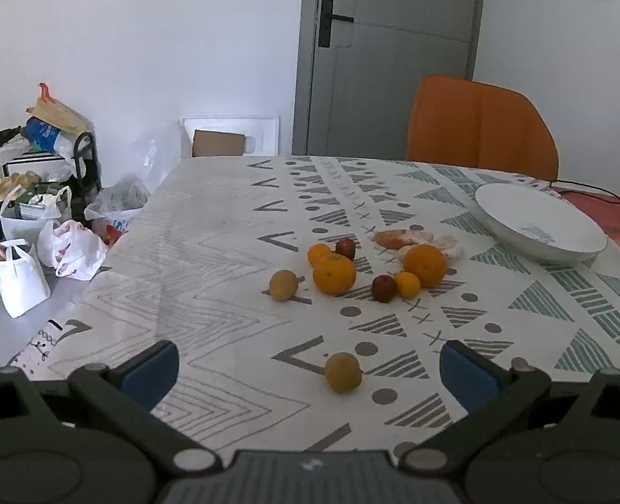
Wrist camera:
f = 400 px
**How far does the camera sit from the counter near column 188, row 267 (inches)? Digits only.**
15.1

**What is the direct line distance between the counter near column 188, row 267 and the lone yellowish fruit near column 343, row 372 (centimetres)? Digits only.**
20.0

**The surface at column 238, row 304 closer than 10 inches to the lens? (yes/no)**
no

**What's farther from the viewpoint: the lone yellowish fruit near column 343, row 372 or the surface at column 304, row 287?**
surface at column 304, row 287

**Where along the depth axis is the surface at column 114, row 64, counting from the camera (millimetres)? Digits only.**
1588

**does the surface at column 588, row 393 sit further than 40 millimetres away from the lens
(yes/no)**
yes

